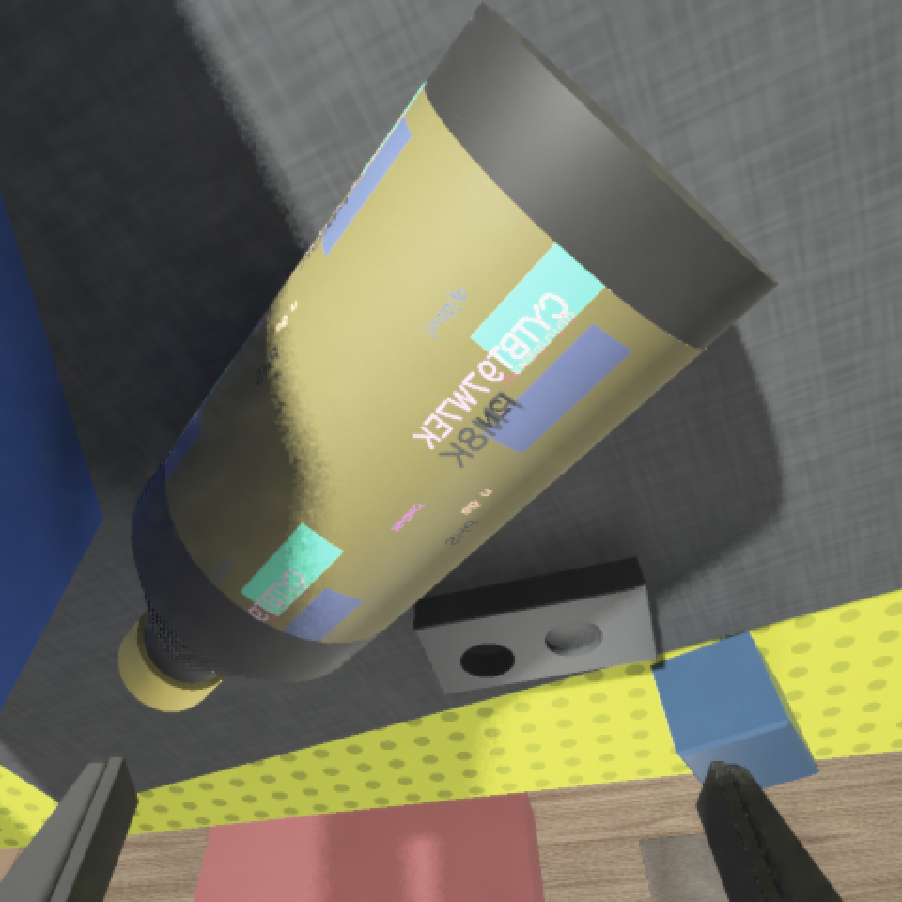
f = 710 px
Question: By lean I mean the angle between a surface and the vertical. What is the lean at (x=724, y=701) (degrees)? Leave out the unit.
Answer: 0

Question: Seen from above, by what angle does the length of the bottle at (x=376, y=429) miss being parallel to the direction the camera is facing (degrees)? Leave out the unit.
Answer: 41

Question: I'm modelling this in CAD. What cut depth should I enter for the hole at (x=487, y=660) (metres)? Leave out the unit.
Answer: 0.01

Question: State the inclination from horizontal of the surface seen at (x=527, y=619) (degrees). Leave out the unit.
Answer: 2

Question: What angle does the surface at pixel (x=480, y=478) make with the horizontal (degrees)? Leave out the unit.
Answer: 14

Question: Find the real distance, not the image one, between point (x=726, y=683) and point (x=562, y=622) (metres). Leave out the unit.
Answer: 0.06

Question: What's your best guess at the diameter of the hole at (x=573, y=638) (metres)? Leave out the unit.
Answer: 0.02

